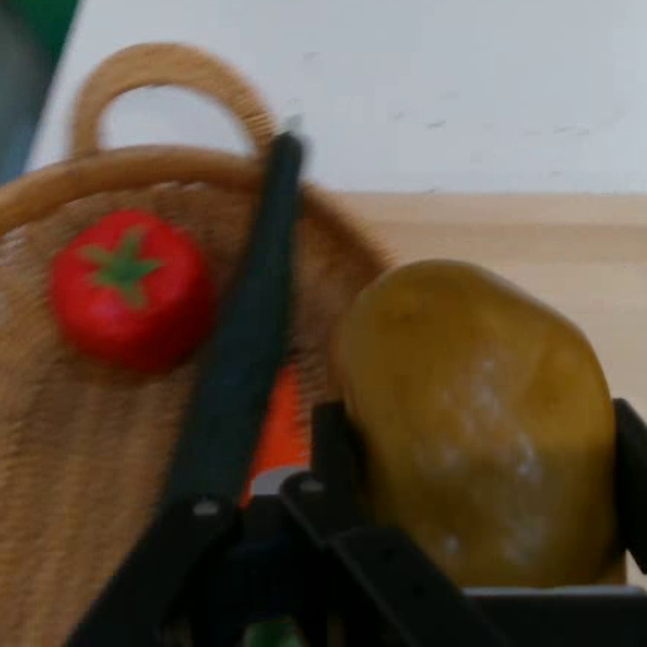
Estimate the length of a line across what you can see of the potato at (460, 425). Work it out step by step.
Physical span ~ 4.5 cm
Endpoints: (360, 432), (613, 415)
Apparent span = sqrt((613 - 360)**2 + (432 - 415)**2) = 254 px
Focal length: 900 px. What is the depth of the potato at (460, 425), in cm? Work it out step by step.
Distance = focal length * physical span / apparent span = 900 * 4.5 / 254 = 15.9 cm
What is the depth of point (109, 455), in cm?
43.8
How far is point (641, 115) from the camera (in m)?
0.534
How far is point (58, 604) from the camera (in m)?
0.408
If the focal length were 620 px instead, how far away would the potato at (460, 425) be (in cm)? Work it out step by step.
Distance = focal length * physical span / apparent span = 620 * 4.5 / 254 = 11.0 cm
